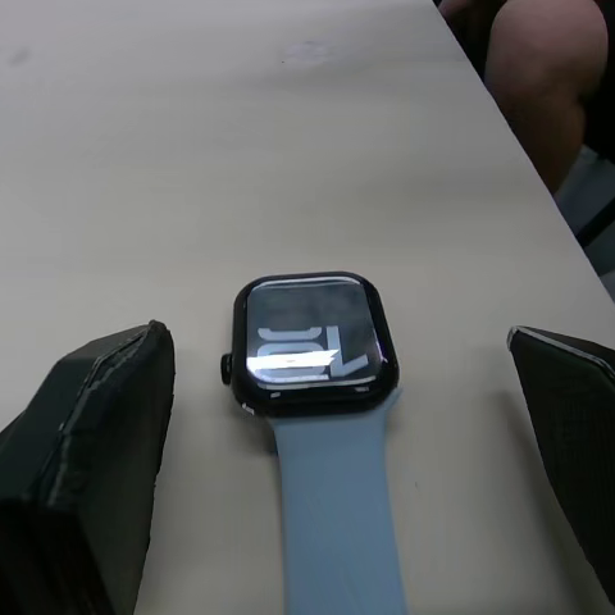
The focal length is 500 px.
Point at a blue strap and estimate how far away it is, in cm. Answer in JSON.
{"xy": [341, 557], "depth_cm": 8.5}
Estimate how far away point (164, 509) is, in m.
0.09
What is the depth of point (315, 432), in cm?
9.9
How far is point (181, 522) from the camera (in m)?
0.09
